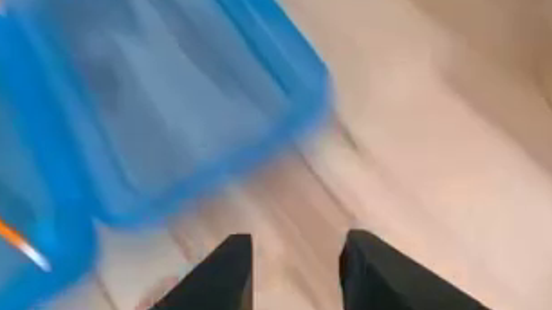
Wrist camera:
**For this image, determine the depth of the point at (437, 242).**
0.256 metres

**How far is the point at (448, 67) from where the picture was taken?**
0.286 metres

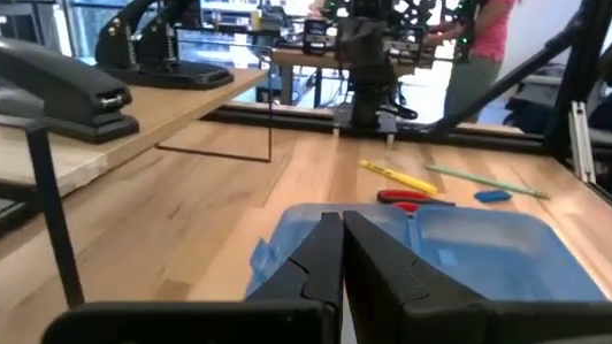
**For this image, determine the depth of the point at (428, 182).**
0.572 metres

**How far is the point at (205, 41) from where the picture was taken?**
4.036 metres

